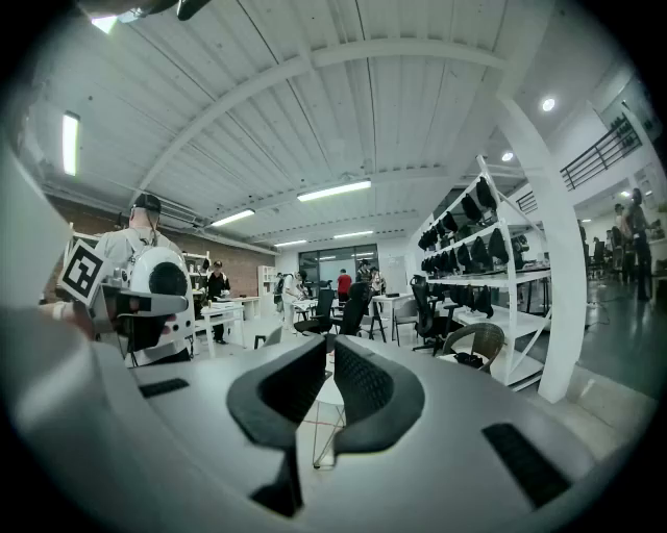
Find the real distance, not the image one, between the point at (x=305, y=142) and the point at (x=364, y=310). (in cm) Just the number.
219.2
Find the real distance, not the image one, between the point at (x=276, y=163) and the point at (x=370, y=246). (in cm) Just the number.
336.1
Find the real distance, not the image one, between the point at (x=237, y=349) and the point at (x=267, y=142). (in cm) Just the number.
327.8
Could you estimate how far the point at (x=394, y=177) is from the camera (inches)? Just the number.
91.1
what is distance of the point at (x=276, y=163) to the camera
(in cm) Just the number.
204.5
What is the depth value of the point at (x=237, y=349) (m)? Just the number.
2.319
